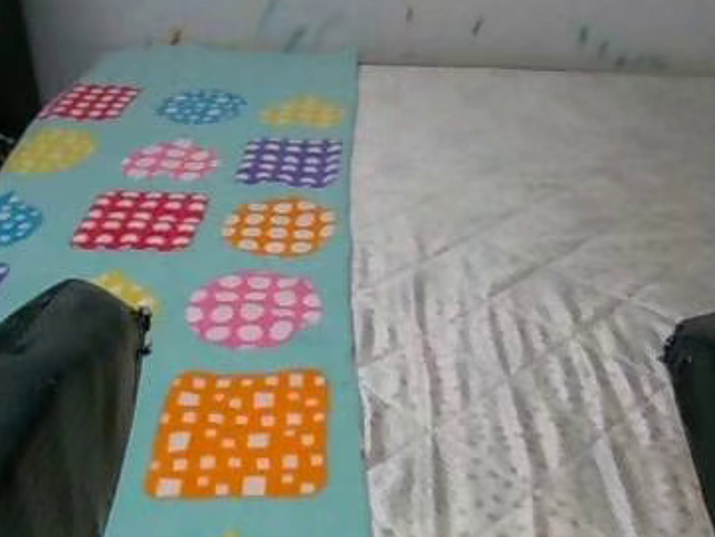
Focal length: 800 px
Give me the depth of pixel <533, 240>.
906mm.
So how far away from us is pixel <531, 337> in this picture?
752mm.
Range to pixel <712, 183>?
1046mm.
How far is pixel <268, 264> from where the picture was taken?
839mm.
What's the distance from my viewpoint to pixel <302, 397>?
667mm.
